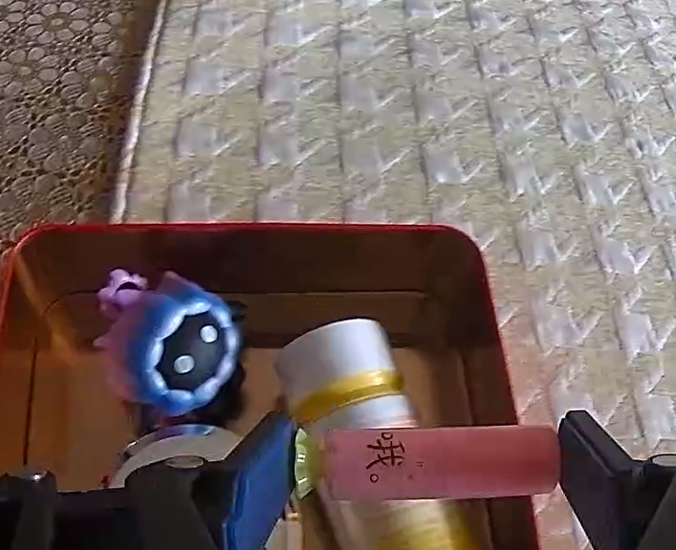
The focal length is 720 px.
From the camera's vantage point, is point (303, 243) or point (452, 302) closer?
point (303, 243)

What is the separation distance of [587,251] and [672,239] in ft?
0.187

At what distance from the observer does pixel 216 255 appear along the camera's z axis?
275 mm

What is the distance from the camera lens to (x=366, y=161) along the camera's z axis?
1.205 feet

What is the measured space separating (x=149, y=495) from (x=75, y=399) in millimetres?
207

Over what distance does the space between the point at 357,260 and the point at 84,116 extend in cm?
18.9

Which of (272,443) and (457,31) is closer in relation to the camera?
(272,443)

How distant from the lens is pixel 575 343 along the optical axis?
0.322 metres

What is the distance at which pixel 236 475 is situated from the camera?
0.109 m

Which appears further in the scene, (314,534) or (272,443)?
(314,534)

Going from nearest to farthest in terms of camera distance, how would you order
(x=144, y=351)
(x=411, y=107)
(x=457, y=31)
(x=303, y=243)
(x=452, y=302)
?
(x=144, y=351)
(x=303, y=243)
(x=452, y=302)
(x=411, y=107)
(x=457, y=31)

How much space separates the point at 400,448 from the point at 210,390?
123 mm

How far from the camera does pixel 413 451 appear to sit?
0.144 m

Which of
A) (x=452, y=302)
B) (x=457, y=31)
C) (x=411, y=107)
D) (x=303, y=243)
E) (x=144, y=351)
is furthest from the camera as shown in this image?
(x=457, y=31)

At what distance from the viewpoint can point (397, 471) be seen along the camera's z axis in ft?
0.471

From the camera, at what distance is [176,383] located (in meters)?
0.246

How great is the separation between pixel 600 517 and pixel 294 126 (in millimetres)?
300

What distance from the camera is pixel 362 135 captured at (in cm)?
37.6

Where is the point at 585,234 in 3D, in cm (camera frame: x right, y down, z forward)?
(12.9, -2.1, 35.8)

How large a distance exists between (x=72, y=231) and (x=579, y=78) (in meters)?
0.322

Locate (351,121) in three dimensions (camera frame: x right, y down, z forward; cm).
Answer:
(0.6, -8.2, 38.0)

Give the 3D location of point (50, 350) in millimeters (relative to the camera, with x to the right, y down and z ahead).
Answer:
(-124, 32, 288)

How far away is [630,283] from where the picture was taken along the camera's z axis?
34.4 centimetres
